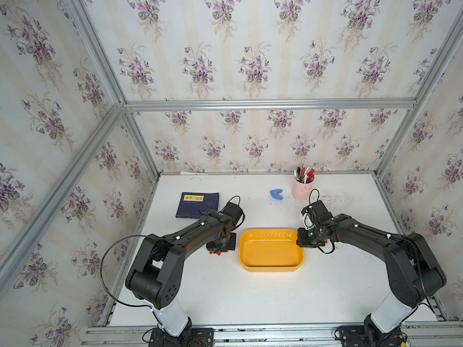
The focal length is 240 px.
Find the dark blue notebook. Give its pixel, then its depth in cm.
(191, 205), 107.9 cm
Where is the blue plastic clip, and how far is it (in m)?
(275, 193), 1.126 m
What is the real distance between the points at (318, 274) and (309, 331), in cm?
19.6
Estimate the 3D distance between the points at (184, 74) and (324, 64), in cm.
53.0
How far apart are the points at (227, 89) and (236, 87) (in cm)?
3.8
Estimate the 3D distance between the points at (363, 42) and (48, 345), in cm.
134.2
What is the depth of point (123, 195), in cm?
99.8
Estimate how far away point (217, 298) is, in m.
0.963
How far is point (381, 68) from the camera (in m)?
0.888
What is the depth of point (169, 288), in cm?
47.3
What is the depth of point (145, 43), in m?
0.808
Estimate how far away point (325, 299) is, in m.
0.837
